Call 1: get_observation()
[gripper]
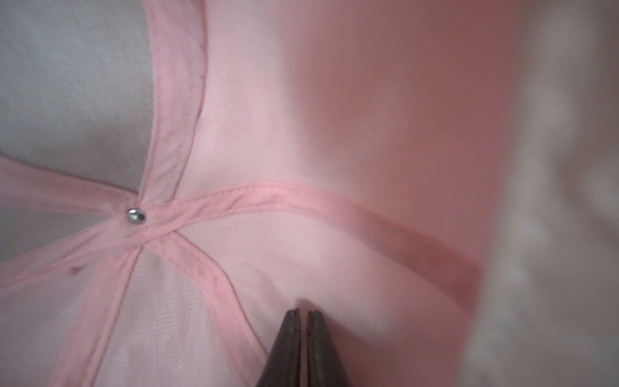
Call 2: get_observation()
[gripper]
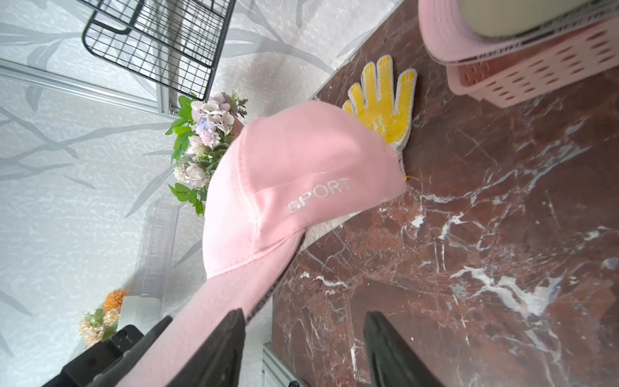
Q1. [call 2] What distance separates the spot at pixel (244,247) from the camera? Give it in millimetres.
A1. 132 mm

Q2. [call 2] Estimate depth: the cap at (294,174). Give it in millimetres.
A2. 137 mm

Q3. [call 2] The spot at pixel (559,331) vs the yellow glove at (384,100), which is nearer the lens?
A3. the spot at pixel (559,331)

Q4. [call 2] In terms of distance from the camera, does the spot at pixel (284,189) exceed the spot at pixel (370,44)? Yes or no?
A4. no

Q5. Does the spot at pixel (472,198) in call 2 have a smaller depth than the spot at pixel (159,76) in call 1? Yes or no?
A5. no

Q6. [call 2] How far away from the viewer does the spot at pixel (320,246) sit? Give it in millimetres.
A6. 528 mm

